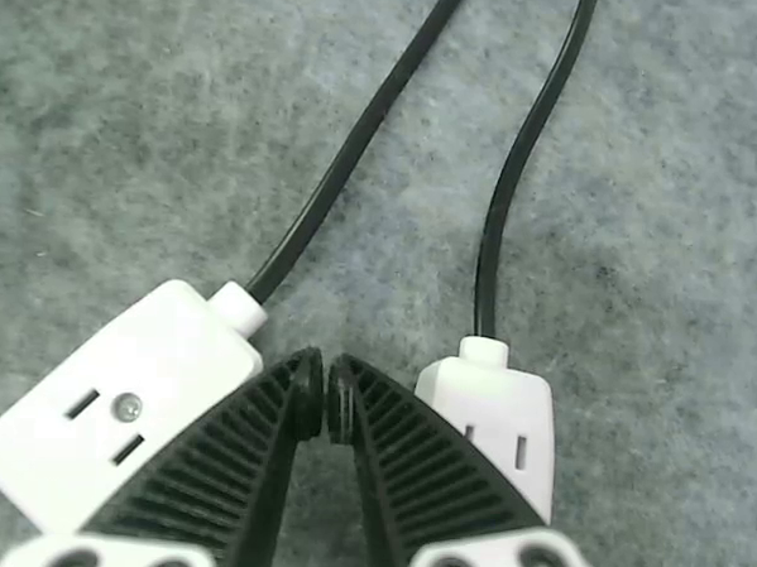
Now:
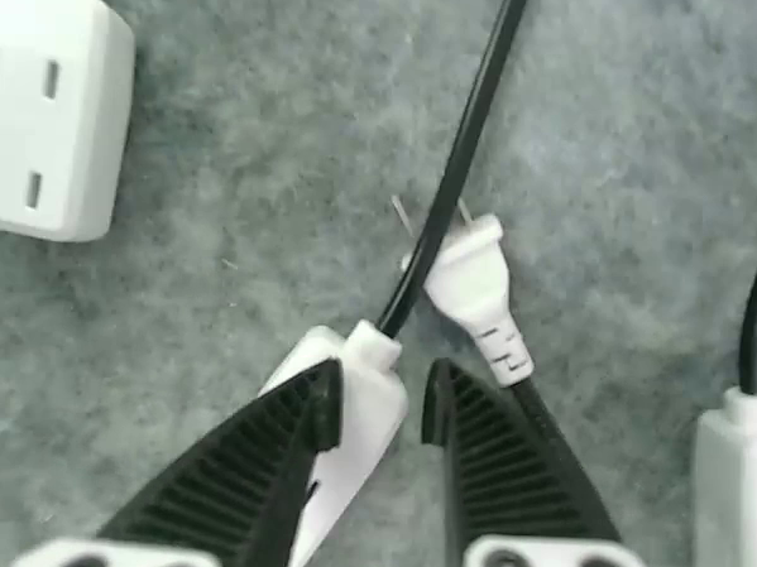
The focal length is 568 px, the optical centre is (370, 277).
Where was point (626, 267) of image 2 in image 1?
[436, 170]
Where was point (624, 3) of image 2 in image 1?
out of view
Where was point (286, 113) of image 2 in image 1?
[82, 69]
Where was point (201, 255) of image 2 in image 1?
[2, 208]
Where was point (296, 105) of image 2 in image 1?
[92, 61]
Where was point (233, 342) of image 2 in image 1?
[43, 292]
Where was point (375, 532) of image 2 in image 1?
hidden
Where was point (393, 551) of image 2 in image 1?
hidden
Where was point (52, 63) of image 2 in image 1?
out of view
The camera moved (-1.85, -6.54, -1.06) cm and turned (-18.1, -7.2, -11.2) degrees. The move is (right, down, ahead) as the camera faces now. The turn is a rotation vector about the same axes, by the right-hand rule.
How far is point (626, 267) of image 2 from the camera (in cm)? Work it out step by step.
Match in image 1: (436, 170)
Lens distortion: small
Without the rotation = (436, 170) rotated by (18.1, 7.2, 11.2) degrees = (564, -14)
Disparity in y = -14 - 267 = -281 px
Pixels from centre = -14 - 277 = -291 px
Depth = (focal length * move down - pixels from centre * move ahead) / disparity = (568 * (-6.54) - (-291) * (-1.06)) / (-281) = (-3714.72 - 308.46) / (-281) = -4023.18 / (-281) = 14.3 cm
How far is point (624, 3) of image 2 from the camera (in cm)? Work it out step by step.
Match in image 1: out of view, so can't triangulate
Estimated depth ≈ 13.3 cm
